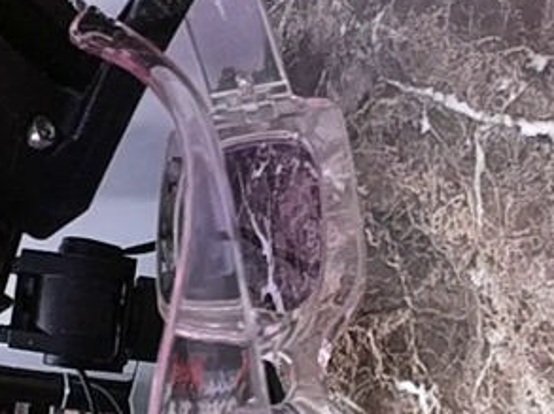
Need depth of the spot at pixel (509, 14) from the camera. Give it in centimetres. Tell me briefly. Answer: 23.9 cm.
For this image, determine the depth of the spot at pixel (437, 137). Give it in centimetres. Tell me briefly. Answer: Around 27.1 cm.
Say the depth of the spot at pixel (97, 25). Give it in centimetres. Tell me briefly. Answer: That's 12.3 cm.
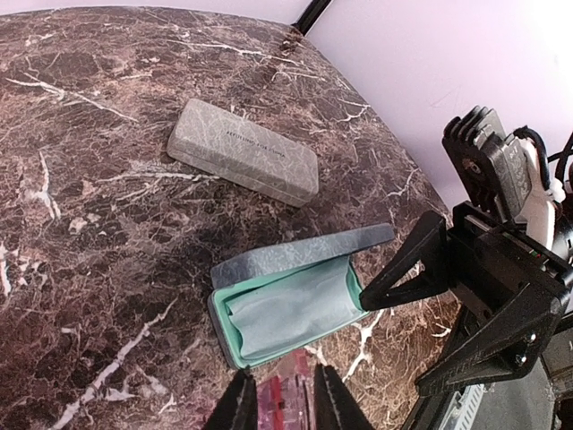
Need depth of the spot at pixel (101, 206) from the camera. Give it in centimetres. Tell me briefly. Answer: 22.4 cm.
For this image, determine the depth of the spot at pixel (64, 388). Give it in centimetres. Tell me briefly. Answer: Around 14.4 cm.
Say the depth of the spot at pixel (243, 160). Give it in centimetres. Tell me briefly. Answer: That's 28.7 cm.
